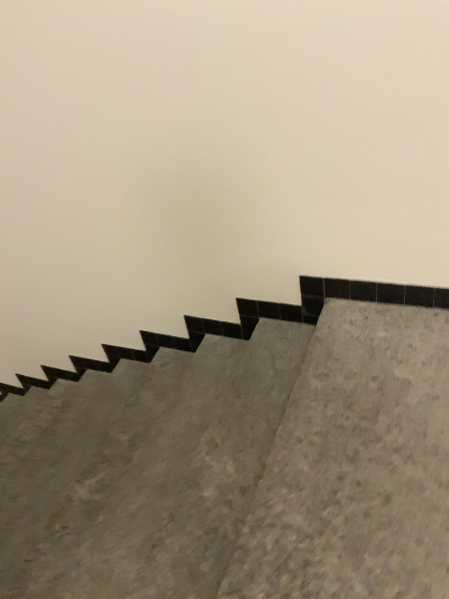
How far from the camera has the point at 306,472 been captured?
141cm

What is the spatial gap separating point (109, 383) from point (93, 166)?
50.3 inches

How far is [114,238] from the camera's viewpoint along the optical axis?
225cm

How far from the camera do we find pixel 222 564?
4.60 feet

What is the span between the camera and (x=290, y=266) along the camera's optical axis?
1979 millimetres

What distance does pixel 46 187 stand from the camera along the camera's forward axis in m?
2.21

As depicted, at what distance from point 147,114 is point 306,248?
2.47 feet

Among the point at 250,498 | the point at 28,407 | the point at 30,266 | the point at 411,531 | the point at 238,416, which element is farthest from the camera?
the point at 28,407

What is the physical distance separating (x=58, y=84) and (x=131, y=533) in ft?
5.25

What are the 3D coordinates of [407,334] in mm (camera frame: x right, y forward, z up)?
(641, 1745, -145)

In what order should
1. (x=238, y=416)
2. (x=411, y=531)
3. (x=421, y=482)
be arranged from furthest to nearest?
(x=238, y=416), (x=421, y=482), (x=411, y=531)

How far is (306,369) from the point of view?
5.59 feet

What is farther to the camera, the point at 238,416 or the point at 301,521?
the point at 238,416

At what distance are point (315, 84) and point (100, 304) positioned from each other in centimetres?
159

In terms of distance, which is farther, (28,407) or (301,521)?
(28,407)

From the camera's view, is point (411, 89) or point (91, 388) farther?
point (91, 388)

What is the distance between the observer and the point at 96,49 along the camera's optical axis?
5.54 feet

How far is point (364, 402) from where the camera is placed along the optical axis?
156 centimetres

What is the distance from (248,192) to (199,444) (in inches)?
36.7

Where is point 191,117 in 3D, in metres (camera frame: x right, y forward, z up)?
(-0.11, 1.72, 0.60)

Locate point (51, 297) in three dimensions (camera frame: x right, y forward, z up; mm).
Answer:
(-940, 2732, -22)

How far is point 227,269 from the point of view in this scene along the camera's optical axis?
6.95ft

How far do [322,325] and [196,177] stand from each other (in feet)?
2.38
